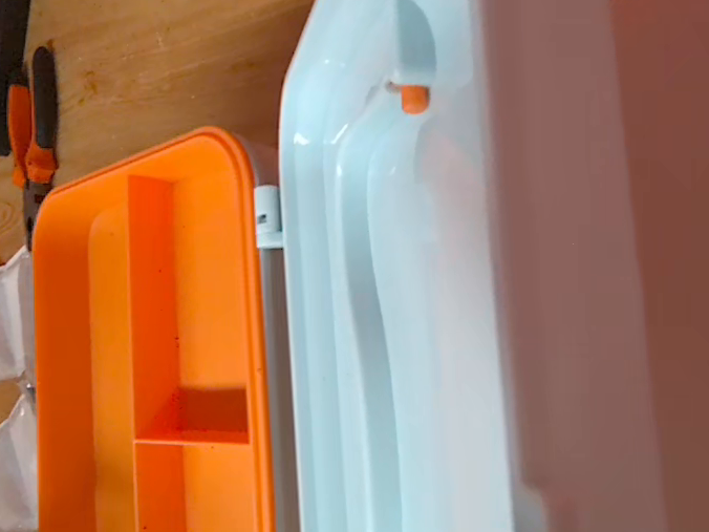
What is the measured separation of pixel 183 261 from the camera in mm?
300

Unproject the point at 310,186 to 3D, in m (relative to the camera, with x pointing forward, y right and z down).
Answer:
(0.219, -0.014, -0.023)

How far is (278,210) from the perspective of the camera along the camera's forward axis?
8.92 inches

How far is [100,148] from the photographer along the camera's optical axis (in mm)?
557

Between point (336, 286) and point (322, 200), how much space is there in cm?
2.5

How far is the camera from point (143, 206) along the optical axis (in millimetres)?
302

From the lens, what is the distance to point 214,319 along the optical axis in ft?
0.935

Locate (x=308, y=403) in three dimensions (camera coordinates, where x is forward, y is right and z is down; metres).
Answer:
(0.217, -0.015, 0.039)

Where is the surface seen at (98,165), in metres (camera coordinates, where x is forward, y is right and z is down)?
(0.556, -0.205, -0.075)

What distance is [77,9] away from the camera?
23.09 inches

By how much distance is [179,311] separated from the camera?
11.85 inches

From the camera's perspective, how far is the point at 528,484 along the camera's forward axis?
0.082 metres

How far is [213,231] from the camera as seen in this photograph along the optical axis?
0.937 ft
